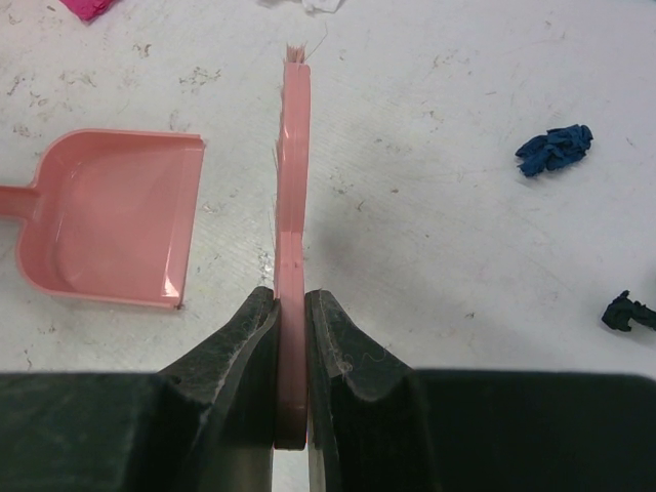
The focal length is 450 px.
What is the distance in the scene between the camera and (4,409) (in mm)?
30

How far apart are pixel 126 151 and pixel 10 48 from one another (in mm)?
189

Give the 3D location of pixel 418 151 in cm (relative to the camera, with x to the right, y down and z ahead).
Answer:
(7.0, -7.4, 35.4)

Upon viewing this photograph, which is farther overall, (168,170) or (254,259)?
(168,170)

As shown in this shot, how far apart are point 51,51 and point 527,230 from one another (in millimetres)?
457

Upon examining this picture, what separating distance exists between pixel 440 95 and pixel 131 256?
0.28 m

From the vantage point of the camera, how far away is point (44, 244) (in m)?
0.34

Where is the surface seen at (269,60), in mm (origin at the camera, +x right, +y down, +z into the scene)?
(-53, -164, 390)

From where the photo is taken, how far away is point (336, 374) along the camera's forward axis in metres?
0.08

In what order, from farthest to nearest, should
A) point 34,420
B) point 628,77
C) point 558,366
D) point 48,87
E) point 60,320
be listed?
point 48,87 > point 628,77 > point 60,320 > point 558,366 > point 34,420

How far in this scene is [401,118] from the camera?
36.3cm

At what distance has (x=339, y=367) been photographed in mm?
82

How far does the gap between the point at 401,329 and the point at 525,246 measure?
0.11 m

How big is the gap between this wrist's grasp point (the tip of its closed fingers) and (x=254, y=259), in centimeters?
19.3

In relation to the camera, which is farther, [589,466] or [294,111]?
[294,111]

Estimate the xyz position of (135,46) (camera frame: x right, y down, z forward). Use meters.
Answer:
(-0.182, -0.189, 0.407)

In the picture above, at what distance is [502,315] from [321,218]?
14.6cm

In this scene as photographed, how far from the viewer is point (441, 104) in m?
0.36

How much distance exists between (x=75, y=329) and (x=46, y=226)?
8.9 cm

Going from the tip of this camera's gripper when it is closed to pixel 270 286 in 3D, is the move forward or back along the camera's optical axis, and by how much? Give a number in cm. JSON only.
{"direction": "forward", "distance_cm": 17.9}

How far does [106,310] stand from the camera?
13.12 inches

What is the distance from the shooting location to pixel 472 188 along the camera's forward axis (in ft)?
1.12

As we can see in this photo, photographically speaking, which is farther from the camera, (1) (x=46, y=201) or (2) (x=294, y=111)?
(1) (x=46, y=201)

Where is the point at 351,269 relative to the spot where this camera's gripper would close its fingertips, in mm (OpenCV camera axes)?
(29, -1, 181)

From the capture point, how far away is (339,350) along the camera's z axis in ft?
0.30

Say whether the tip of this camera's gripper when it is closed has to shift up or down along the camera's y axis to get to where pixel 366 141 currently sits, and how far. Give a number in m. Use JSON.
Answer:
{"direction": "up", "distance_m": 0.101}

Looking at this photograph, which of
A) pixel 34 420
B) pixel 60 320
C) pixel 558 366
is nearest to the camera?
pixel 34 420
